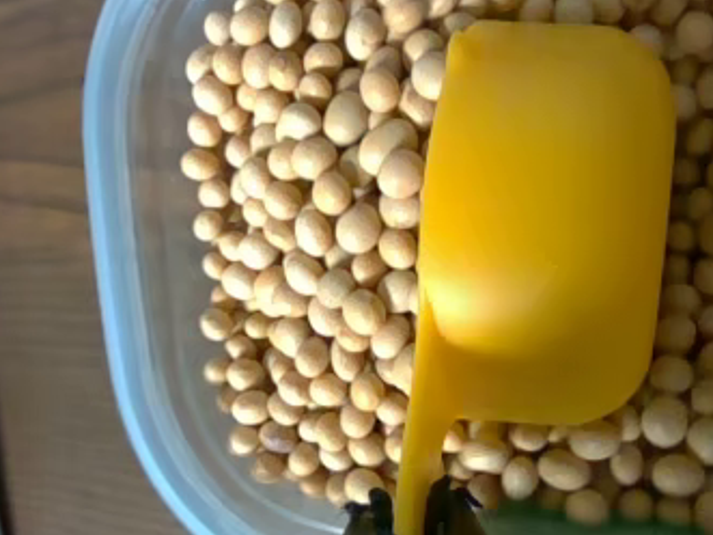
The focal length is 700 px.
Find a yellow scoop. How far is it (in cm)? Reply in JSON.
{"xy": [550, 152], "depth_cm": 9.2}
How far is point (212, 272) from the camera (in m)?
0.133
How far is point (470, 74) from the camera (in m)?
0.096
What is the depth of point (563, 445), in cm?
11.5
